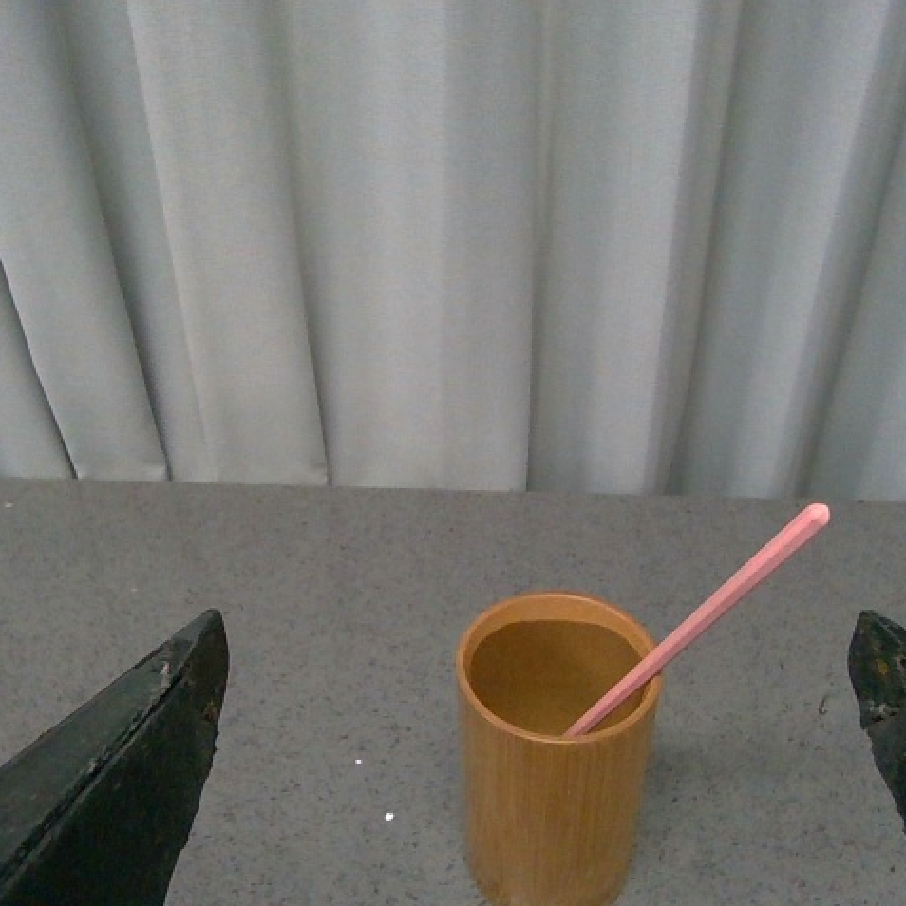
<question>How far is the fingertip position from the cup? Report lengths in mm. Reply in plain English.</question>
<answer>It measures 219 mm.</answer>
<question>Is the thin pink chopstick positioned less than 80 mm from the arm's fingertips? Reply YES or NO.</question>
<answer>NO</answer>
